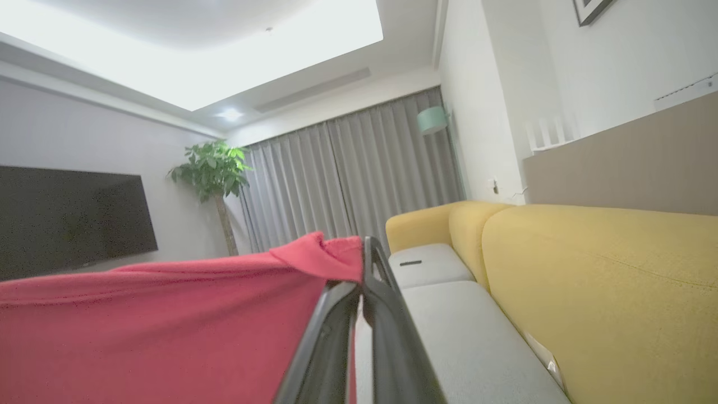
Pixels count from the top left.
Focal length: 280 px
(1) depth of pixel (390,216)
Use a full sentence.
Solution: The range from the camera to pixel (390,216) is 3.64 metres.
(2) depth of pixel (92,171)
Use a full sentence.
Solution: The range from the camera to pixel (92,171) is 2.08 metres.
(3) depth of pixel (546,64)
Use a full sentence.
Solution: The range from the camera to pixel (546,64) is 1.42 metres.
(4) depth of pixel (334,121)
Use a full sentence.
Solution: The range from the camera to pixel (334,121) is 3.68 metres.
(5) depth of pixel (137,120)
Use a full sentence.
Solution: The range from the camera to pixel (137,120) is 2.66 metres.
